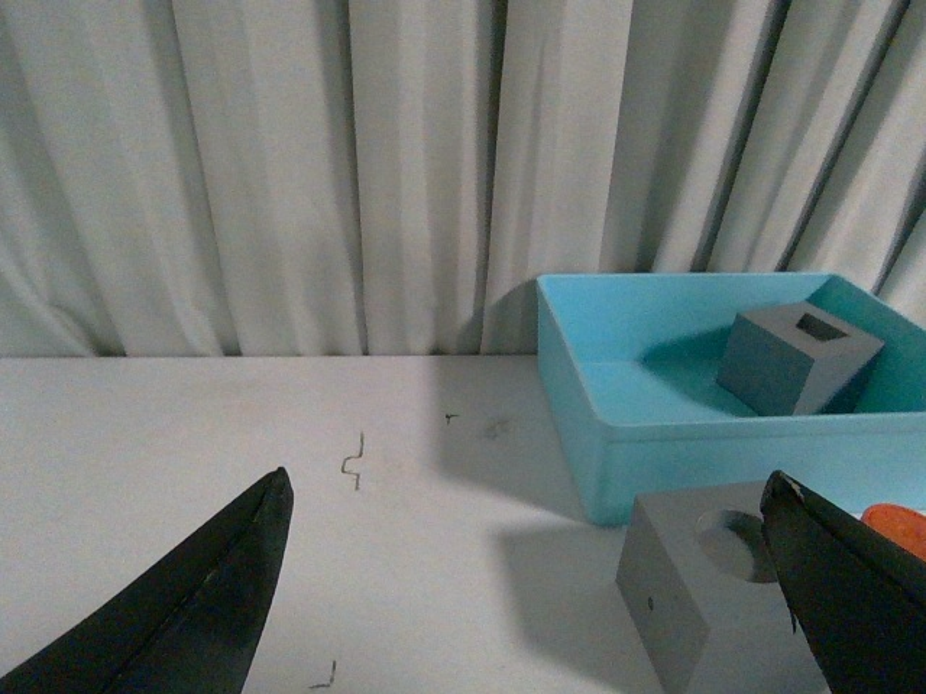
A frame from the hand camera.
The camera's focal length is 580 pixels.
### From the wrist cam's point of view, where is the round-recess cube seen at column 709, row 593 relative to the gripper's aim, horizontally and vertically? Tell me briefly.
115 millimeters right and 177 millimeters down should do it.

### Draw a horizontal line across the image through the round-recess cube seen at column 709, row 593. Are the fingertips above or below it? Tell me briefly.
In the image, the fingertips are above the round-recess cube seen at column 709, row 593.

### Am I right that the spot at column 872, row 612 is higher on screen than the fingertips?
No.

